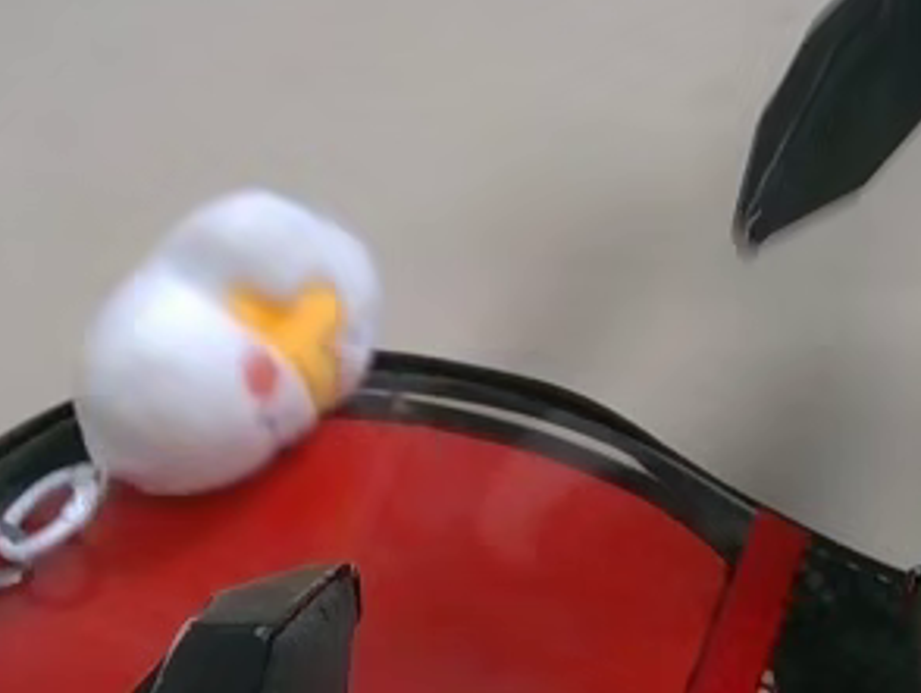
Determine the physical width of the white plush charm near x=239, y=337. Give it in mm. 45 mm
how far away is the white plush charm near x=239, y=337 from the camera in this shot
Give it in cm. 24 cm
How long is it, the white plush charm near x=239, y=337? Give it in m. 0.07 m
